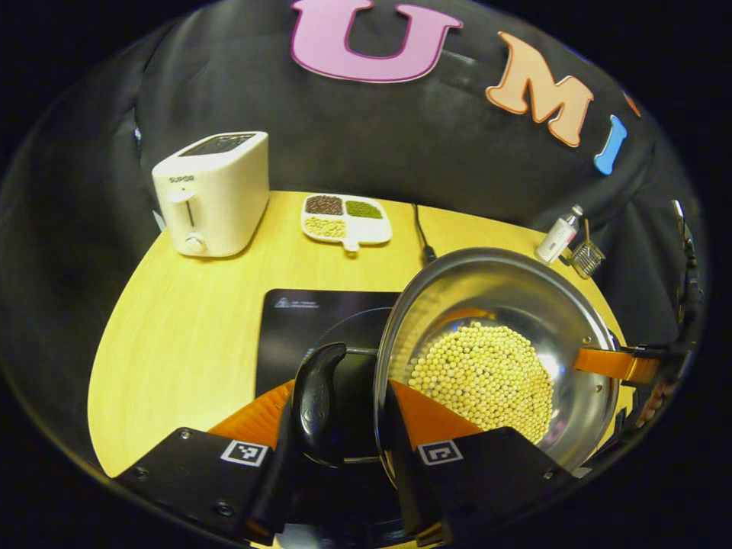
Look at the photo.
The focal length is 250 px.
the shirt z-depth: not visible
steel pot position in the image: (x=503, y=305)
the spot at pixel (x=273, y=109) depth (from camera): 13 inches
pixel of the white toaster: (x=213, y=194)
